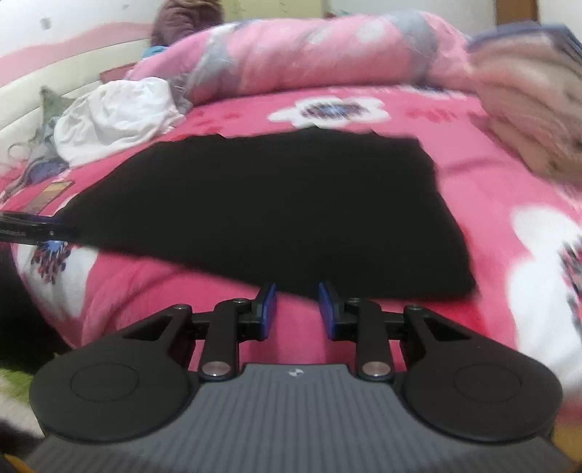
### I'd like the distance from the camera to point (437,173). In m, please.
0.266 metres from the camera.

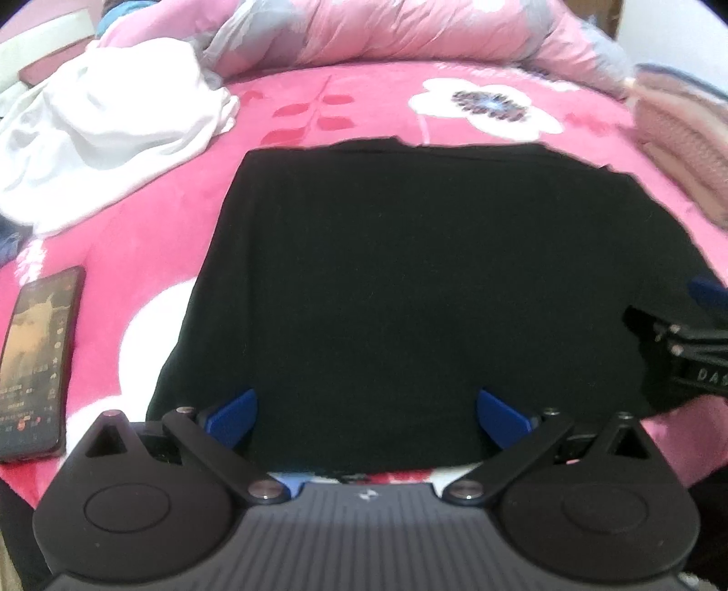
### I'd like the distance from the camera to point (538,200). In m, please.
0.248 metres from the camera.

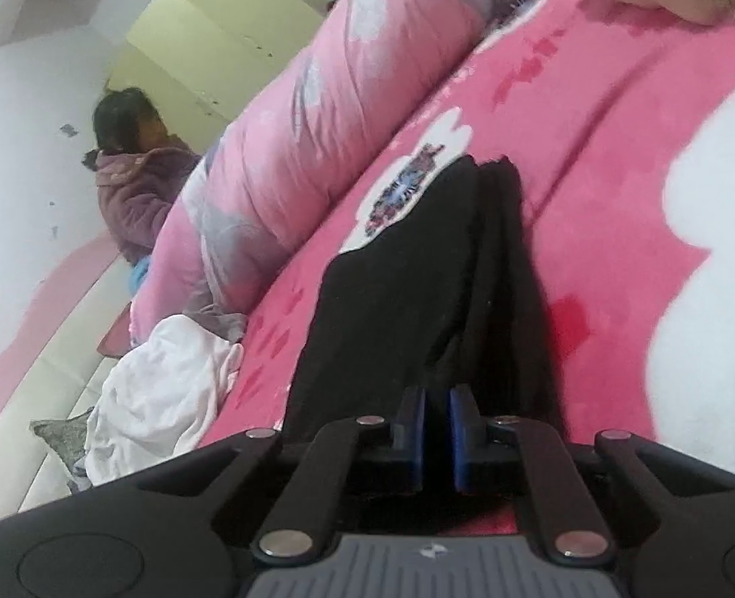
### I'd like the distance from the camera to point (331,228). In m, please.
0.776 metres from the camera.

